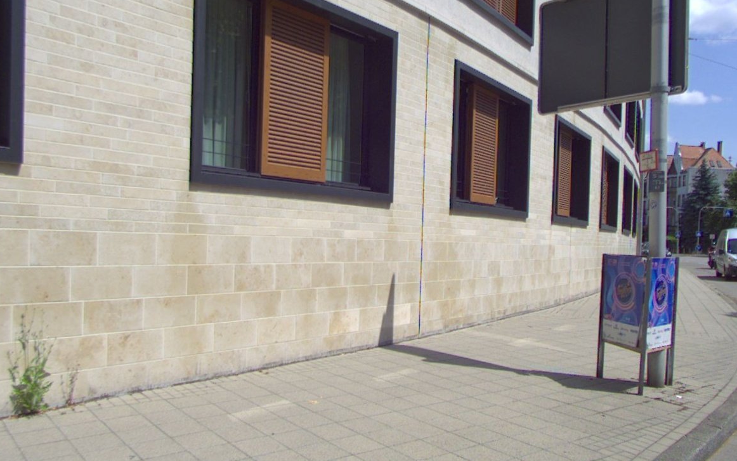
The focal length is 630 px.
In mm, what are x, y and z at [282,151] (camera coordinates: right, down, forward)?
(-929, -823, 6768)

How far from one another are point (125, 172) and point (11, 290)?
50.2 inches

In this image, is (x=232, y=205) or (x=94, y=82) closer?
(x=94, y=82)

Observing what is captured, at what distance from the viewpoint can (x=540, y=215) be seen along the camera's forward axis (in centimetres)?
1218

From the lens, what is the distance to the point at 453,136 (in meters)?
9.18

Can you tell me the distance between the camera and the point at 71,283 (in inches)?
190

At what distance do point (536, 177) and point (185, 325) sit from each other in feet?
26.7

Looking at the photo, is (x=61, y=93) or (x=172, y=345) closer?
(x=61, y=93)

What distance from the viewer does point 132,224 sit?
521 centimetres

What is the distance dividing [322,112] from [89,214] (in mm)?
3088

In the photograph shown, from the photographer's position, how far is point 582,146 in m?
15.4

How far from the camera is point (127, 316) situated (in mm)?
5169

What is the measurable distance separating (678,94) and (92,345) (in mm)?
6215

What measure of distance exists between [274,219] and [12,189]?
2.57 metres

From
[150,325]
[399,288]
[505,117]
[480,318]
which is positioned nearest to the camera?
[150,325]

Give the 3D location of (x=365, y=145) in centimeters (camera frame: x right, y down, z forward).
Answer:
(-5, -104, 807)

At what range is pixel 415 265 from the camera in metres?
8.41

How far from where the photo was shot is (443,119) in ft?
29.3

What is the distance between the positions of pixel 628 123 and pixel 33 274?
72.6 feet

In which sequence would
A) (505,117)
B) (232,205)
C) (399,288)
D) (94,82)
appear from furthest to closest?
(505,117) → (399,288) → (232,205) → (94,82)

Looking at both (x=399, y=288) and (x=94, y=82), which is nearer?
(x=94, y=82)

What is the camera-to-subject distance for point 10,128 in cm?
442

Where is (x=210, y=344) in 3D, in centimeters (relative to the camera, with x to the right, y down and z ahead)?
(-149, 103, 582)
